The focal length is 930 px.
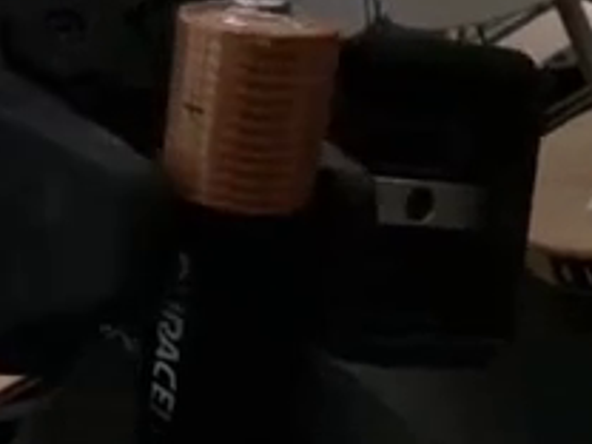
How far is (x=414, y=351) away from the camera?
0.187 meters

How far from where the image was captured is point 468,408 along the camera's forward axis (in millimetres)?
496

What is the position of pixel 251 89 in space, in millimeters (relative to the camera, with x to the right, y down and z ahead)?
(-4, -12, 86)

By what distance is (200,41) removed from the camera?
0.088 meters

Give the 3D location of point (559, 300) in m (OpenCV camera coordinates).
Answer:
(0.135, 0.042, 0.533)

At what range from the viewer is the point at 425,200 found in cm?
18.6

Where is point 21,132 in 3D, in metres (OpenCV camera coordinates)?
(-0.027, -0.009, 0.087)

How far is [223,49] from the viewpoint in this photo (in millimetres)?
86

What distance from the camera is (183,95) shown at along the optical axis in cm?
9.2

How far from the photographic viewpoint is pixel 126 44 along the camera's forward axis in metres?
0.162

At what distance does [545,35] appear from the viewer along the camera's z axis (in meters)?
0.767

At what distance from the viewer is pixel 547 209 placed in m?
0.541
